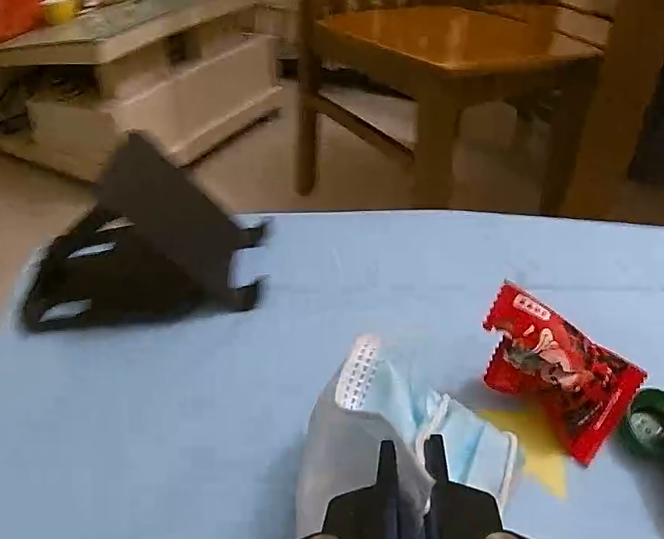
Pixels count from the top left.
Give me the range from the camera to the point at (616, 207). Use a full sentence.

The depth of the point at (616, 207) is 44.1 inches.

From the camera, how far is the green bottle cap located at (647, 426)? Use a full sentence.

The z-distance from the camera to the green bottle cap located at (647, 426) is 6.4 inches.

Can you tell how far the crumpled blue face mask located at (357, 422) is from the camera? Use a full sentence.

From the lens, the crumpled blue face mask located at (357, 422) is about 4.4 inches away.

How far into the scene is the white coffee table located at (115, 56), counting from the camera? Use a full sentence.

Along the camera's viewing axis, the white coffee table located at (115, 56) is 35.4 inches out.

How far does the camera sit from the point at (189, 93)? Use a full sentence.

Relative to the camera, the point at (189, 93) sits at a depth of 45.0 inches.

Range to the red snack wrapper located at (563, 379)? Use a full sentence.

In camera coordinates, the red snack wrapper located at (563, 379) has a depth of 6.5 inches.

Is the point at (230, 429) more than 15 inches from where the picture was taken? (yes/no)

No

